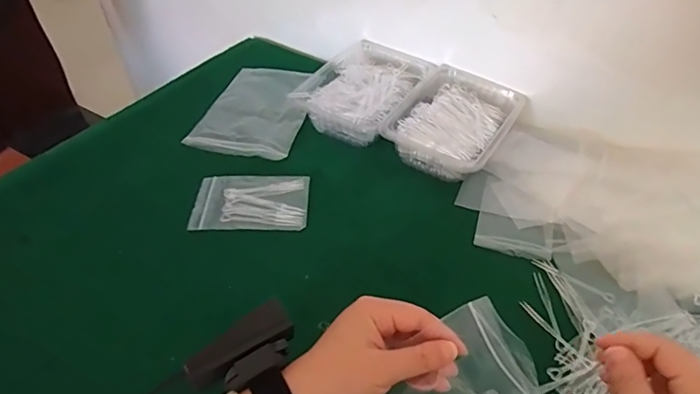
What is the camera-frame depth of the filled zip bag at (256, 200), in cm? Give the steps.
Opposite edges: (194, 203), (307, 203)
Real size across the line of sight ≈ 12.5 cm
Apparent size = 307 - 194 = 113 px
Focal length ≈ 490 px
Distance = focal length * real size / apparent size = 490 * 12.5 / 113 = 54.2 cm
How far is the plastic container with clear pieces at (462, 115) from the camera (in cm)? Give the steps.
Opposite edges: (483, 77), (416, 168)
Real size across the line of sight ≈ 14.4 cm
Apparent size = sqrt((483 - 416)^2 + (168 - 77)^2) = 113 px
Distance = focal length * real size / apparent size = 490 * 14.4 / 113 = 62.4 cm
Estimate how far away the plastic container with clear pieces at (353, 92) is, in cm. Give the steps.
Opposite edges: (389, 48), (319, 132)
Real size across the line of sight ≈ 14.7 cm
Apparent size = sqrt((389 - 319)^2 + (132 - 48)^2) = 109 px
Distance = focal length * real size / apparent size = 490 * 14.7 / 109 = 66.1 cm
